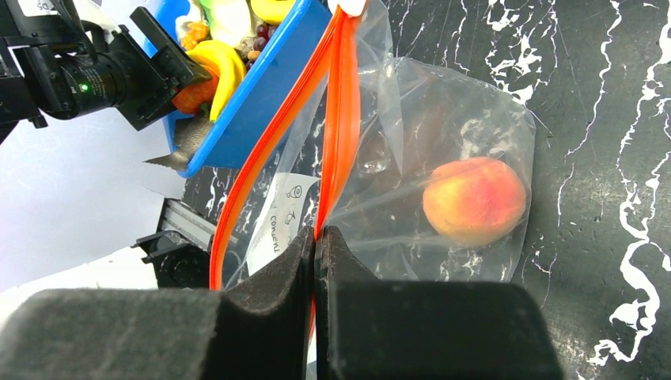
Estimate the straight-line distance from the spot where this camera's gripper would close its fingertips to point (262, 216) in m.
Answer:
0.395

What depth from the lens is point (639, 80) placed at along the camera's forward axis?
0.262m

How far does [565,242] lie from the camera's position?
0.905ft

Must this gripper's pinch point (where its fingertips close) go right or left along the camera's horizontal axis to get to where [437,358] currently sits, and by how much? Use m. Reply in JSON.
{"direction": "right", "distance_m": 0.017}

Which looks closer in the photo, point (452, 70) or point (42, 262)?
point (452, 70)

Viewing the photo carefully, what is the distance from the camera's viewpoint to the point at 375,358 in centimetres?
3.0

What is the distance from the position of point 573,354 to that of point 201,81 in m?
0.500

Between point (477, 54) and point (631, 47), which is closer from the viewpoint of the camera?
point (631, 47)

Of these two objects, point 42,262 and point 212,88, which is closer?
point 212,88

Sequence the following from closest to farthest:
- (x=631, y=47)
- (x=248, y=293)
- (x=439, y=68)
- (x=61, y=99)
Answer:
(x=248, y=293), (x=631, y=47), (x=61, y=99), (x=439, y=68)

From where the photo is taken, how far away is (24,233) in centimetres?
59.3

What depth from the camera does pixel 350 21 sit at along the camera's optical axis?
0.481ft

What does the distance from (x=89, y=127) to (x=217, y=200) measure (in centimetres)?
27.3

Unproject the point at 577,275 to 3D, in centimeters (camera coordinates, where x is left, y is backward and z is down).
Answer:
(-19.0, -26.7, 6.5)

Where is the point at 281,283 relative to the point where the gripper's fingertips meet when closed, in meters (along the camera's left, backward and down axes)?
(0.005, 0.063, 0.005)

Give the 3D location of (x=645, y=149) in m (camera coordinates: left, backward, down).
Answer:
(-0.231, -0.253, -0.033)

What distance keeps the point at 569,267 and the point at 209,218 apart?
55.8 cm

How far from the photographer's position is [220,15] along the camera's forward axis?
0.530 metres

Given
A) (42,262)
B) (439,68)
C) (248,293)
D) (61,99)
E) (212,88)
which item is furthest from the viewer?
(42,262)

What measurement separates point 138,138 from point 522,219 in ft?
2.287

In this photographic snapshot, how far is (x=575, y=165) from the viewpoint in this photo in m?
0.280

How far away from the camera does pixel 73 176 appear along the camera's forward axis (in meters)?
0.624

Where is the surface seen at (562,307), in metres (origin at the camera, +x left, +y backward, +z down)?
(-0.180, -0.270, 0.091)

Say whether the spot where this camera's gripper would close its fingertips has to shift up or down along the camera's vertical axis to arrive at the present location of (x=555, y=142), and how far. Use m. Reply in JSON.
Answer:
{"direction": "up", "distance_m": 0.061}

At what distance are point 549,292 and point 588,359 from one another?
0.052 metres

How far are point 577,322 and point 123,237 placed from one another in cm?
77.1

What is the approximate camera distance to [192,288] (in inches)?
17.44
